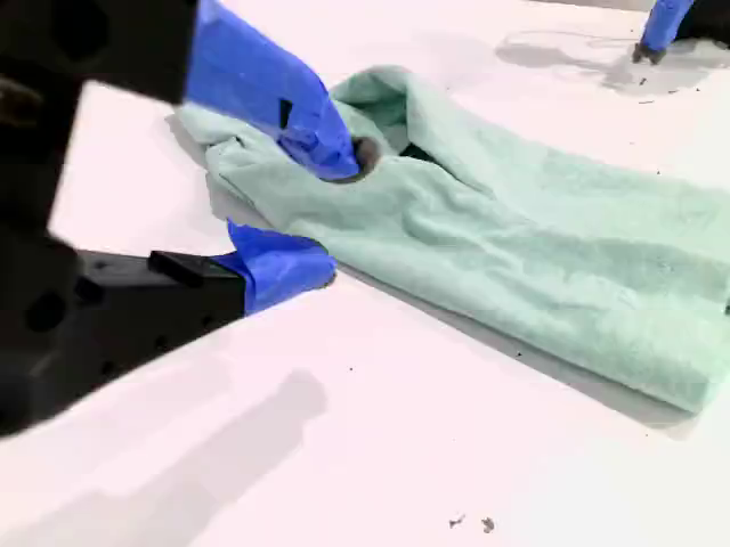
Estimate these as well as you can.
(1) If you stretched a string from the spot at 460,523 straight to the spot at 489,407, how long would it be?
Solution: 3.8 cm
(2) Need depth of the spot at 489,407 from the camera.
Solution: 15.1 cm
(3) Now determine: the spot at 460,523 or the spot at 340,336, which is farther from the camera?
Solution: the spot at 340,336
